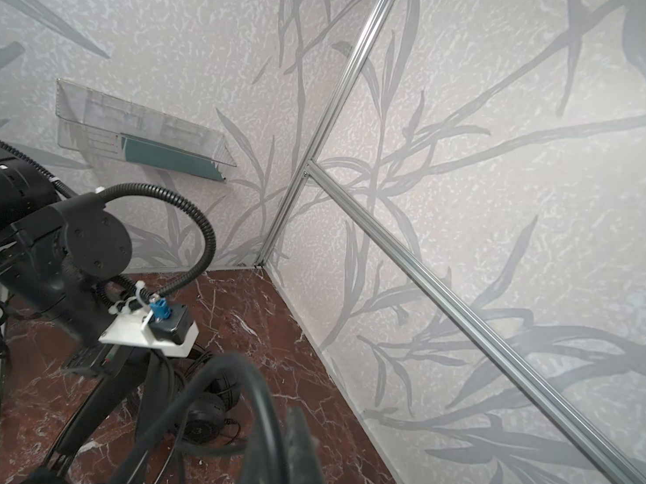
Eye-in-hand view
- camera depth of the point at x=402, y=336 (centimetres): 77.0
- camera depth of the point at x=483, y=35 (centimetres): 66.9
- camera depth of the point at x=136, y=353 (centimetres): 29.5
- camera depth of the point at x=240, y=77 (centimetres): 70.6
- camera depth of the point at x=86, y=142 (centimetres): 57.9
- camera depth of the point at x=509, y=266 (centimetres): 63.2
